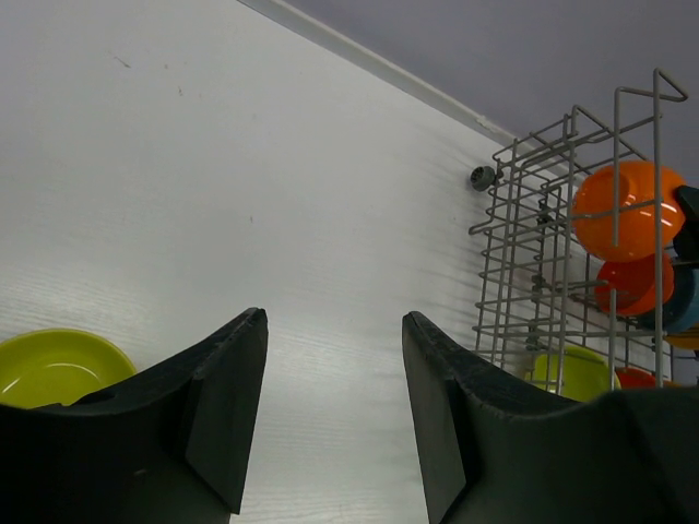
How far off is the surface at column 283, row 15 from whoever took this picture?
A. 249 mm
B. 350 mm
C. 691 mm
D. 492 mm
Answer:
D
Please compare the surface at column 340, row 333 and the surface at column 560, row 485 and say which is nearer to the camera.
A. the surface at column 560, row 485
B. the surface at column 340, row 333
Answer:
A
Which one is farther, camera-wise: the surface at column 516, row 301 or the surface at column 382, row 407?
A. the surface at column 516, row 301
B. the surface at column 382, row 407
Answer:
A
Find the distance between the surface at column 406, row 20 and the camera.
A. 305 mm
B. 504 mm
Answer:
B
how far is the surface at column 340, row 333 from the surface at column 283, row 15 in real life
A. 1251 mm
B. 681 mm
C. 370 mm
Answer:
C
